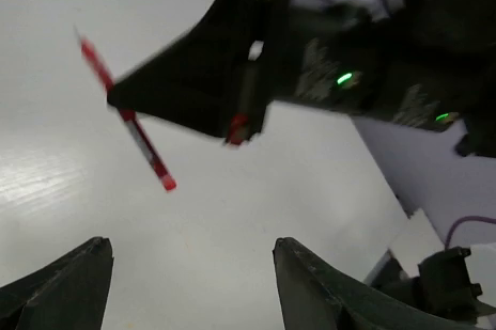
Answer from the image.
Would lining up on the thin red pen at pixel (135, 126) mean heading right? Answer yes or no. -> No.
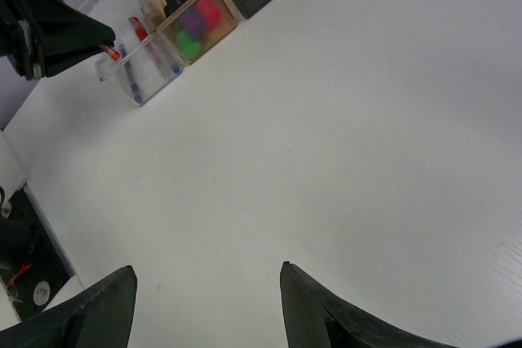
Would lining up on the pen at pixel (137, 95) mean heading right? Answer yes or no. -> No.
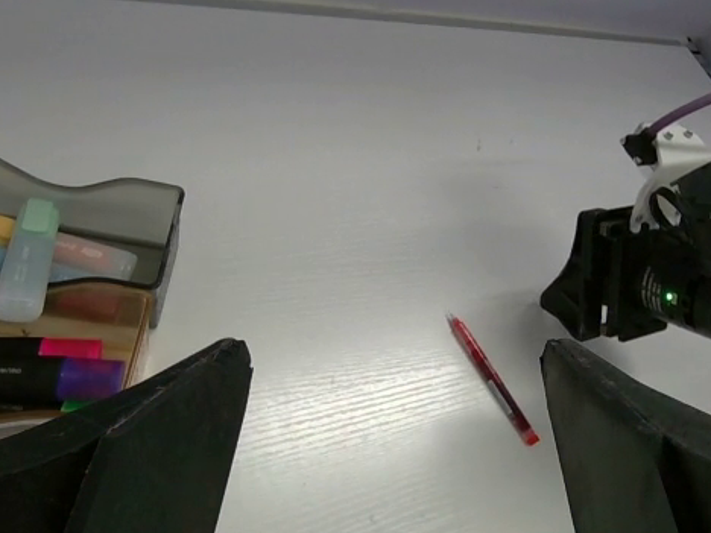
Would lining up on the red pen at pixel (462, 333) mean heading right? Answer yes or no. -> Yes.
